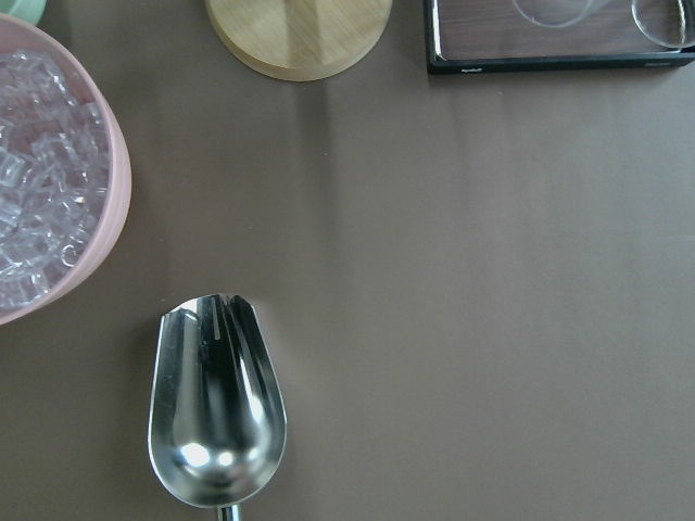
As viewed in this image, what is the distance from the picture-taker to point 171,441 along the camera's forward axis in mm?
355

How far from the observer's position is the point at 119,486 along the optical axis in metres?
0.384

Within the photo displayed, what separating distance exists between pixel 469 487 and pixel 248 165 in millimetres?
303

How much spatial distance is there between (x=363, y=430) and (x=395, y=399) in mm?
34

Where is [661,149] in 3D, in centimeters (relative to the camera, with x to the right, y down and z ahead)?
(24.9, -8.7, 39.9)

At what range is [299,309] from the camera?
0.392 metres

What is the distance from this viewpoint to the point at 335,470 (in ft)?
1.262

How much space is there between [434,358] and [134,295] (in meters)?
0.240

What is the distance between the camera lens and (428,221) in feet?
1.298

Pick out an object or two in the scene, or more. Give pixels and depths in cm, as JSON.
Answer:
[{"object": "steel scoop", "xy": [215, 417], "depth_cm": 36.2}]

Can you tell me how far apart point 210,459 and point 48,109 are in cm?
27.3

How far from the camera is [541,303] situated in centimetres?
39.2

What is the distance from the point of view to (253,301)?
392 millimetres

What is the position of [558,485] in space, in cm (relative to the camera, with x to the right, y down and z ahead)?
(16.1, 17.4, 38.3)

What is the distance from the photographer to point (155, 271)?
0.394 meters
